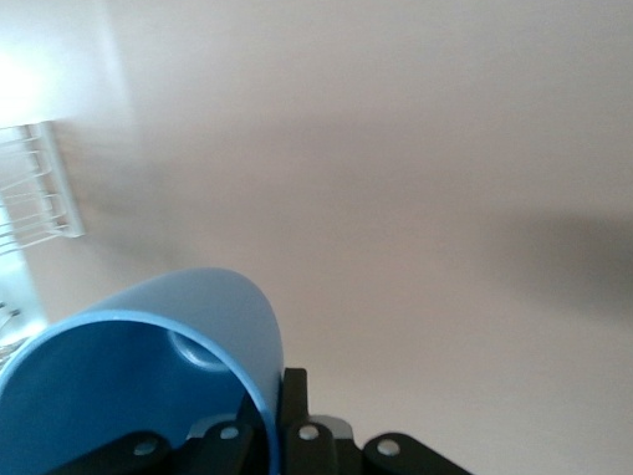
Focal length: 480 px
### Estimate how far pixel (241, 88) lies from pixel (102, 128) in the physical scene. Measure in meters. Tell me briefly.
roughly 0.346m

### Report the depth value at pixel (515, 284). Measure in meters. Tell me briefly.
About 0.385m from the camera.

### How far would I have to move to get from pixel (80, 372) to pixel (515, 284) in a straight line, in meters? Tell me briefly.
Just about 0.324m.

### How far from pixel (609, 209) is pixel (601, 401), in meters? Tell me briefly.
The distance is about 0.157m.

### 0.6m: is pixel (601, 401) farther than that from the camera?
no

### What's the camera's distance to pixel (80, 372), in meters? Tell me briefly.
Depth: 0.170m.

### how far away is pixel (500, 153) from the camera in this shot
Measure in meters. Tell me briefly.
It's 0.354m away.

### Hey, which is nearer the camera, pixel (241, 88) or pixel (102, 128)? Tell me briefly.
Pixel (241, 88) is closer.

